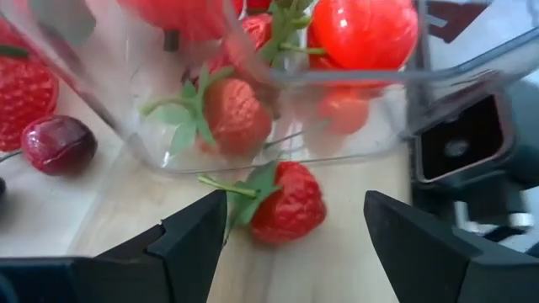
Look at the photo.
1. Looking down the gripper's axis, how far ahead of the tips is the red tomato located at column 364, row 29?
38 millimetres.
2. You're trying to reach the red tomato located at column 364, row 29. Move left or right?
Right.
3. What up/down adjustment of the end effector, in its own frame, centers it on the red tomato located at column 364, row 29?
Up: 67 millimetres.
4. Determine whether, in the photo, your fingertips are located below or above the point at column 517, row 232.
Above.
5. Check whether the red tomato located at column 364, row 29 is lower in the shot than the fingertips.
No.
